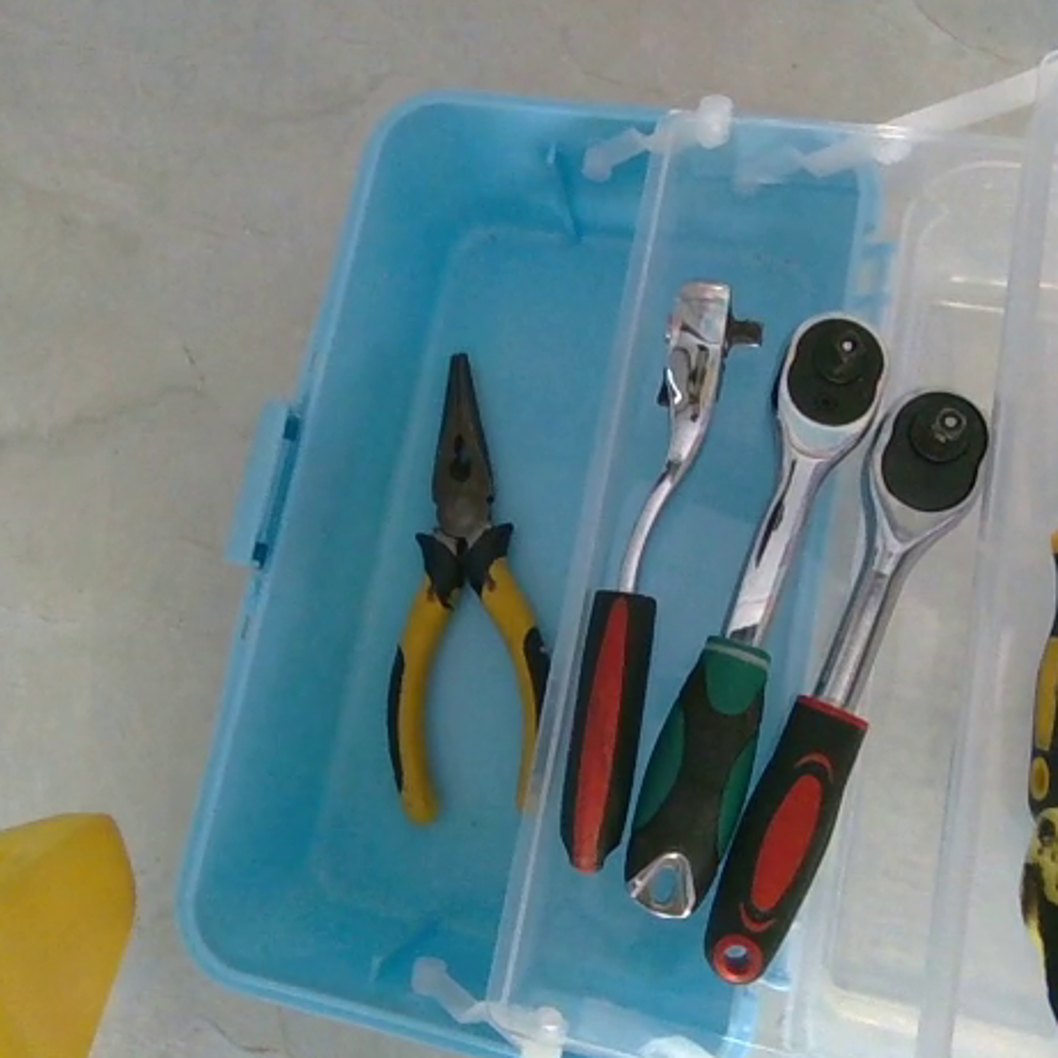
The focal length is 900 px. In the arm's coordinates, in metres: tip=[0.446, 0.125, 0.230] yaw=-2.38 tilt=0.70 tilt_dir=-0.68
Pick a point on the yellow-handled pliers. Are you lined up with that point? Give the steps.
Yellow-handled pliers: at (421, 673)
Spot straight below the gripper: (631, 791)
Error right in the image: about -0.074 m
Error up in the image: about 0.034 m
Image right, in the arm's axes = (cos(yaw), sin(yaw)) = (cos(-2.38), sin(-2.38)) = (-0.724, -0.690)
Image up, in the arm's axes = (-sin(yaw), cos(yaw)) = (0.690, -0.724)
Move = error right * image right + error up * image up = -0.074 * (-0.724, -0.690) + 0.034 * (0.690, -0.724) = (0.077, 0.026) m
Target = tip + move = (0.446, 0.125) + (0.077, 0.026) = (0.523, 0.151) m
Distance to move = sqrt(0.077^2 + 0.026^2) = 0.081 m
Lined up (within 0.02 m)? 0.081 >= 0.02, so no
